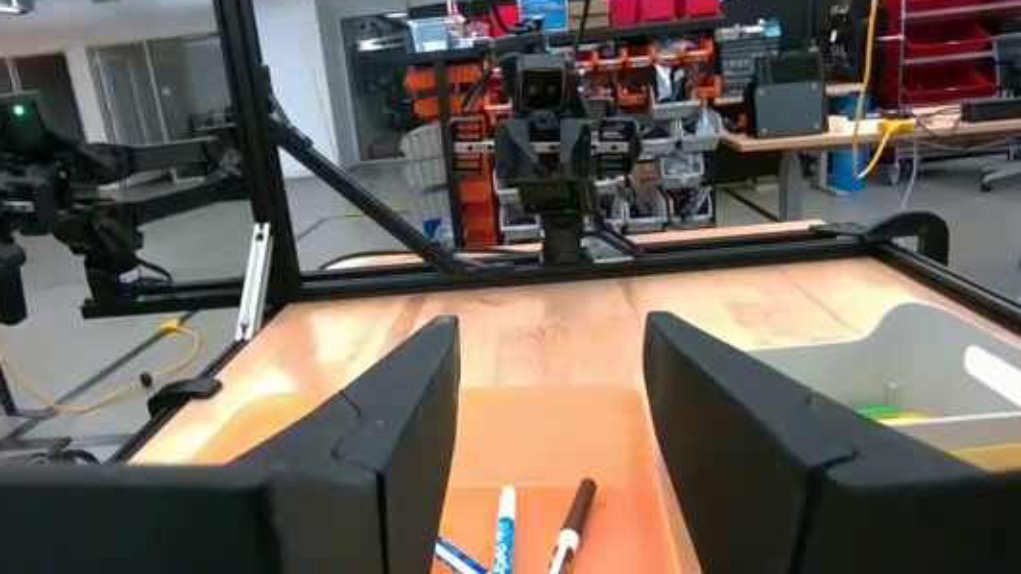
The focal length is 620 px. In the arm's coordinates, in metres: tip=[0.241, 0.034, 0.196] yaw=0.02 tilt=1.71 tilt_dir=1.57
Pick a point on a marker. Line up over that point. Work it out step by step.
Marker: pixel (574, 523)
Where the gripper would land: below the image
Offset right in the image ≈ 0.016 m
Offset up in the image ≈ 0.200 m
Image right, in the arm's axes = (cos(yaw), sin(yaw)) = (cos(0.02), sin(0.02)) = (1.000, 0.020)
Image up, in the arm's axes = (-sin(yaw), cos(yaw)) = (-0.020, 1.000)
Move = offset right × image right + offset up × image up = 0.016 × (1.000, 0.020) + 0.200 × (-0.020, 1.000) = (0.012, 0.200) m
Target = tip + move = (0.241, 0.034) + (0.012, 0.200) = (0.253, 0.234) m
Length of the move = √(0.012² + 0.200²) = 0.200 m
Lined up before the move (within 0.02 m)? 0.200 ≥ 0.02, so no
